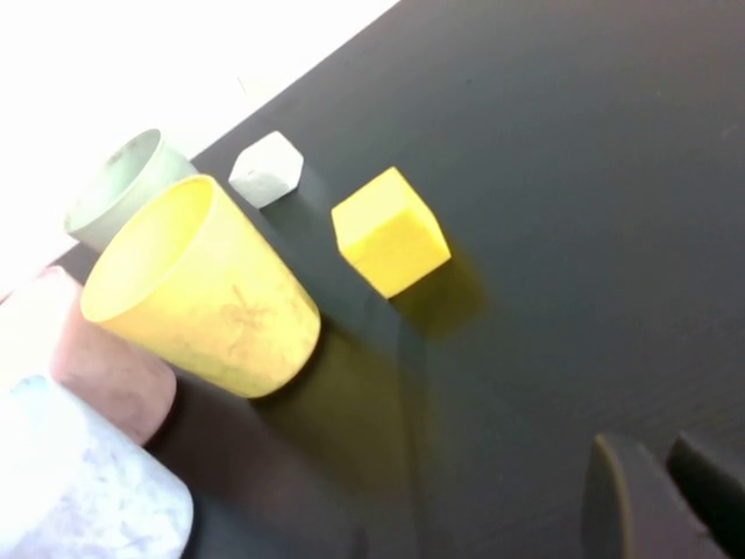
1. Which object is smaller, the white block at (268, 168) or the yellow cup at (190, 284), in terms of real physical size?
[a] the yellow cup [b] the white block
b
2. Tell me: is the white block at (268, 168) closer to or farther from the camera than the yellow cup at (190, 284)?
[a] farther [b] closer
a
3. In the image, to move the white block at (268, 168) to the yellow cup at (190, 284), is the direction down or up?
[a] up [b] down
b
4. Which direction must the yellow cup at (190, 284) be moved, horizontally, to be centred in the photograph?
[a] right [b] left
a
